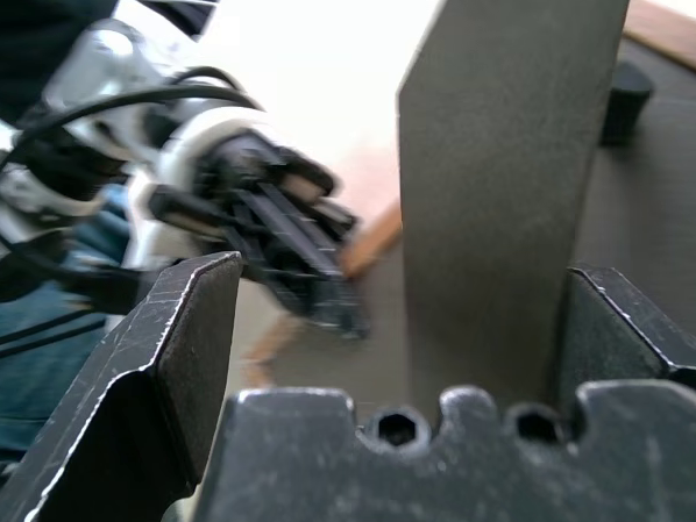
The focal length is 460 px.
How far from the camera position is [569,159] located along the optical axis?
3.09 inches

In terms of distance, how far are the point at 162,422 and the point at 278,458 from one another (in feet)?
0.077

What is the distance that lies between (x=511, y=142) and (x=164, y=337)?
64 mm

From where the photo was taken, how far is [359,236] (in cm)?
20.6

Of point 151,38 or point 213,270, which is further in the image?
point 151,38

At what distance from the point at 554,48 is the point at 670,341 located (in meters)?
0.048

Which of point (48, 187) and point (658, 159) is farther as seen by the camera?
point (48, 187)

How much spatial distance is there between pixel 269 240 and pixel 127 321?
8.9 cm

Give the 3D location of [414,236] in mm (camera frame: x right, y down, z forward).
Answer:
(14, -5, 95)

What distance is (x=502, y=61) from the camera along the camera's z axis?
0.076 metres

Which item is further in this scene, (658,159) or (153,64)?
(153,64)

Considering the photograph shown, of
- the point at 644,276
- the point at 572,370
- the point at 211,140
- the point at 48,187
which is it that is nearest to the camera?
the point at 572,370

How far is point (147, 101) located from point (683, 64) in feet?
0.656

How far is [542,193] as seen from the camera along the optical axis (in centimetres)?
8.2

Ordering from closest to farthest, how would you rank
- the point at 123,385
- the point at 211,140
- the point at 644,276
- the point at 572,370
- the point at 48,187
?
1. the point at 123,385
2. the point at 572,370
3. the point at 644,276
4. the point at 211,140
5. the point at 48,187

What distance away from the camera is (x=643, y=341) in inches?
2.59

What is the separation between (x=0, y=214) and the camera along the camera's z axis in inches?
10.63

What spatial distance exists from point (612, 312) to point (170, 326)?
67 mm

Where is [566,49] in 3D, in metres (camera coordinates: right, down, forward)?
(0.035, -0.034, 0.072)

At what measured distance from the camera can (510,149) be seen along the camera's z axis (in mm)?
81

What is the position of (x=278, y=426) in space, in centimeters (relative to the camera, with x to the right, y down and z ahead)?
(-0.8, 1.8, 5.0)

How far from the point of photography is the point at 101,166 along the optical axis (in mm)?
254

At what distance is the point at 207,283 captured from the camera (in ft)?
0.263
